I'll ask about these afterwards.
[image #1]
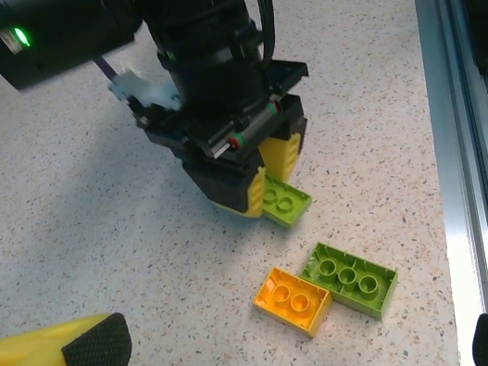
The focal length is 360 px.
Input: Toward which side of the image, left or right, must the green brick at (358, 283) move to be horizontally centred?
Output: Left
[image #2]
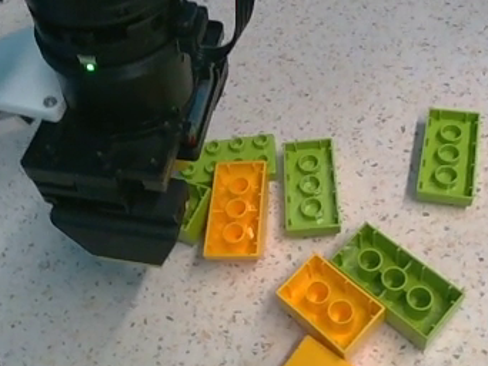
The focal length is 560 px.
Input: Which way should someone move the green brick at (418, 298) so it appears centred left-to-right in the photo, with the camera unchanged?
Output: Left
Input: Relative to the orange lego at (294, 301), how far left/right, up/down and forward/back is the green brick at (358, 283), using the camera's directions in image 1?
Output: Right: 4.5 centimeters, then up: 1.5 centimeters, then back: 0.6 centimeters
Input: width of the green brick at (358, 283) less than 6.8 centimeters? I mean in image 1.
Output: Yes
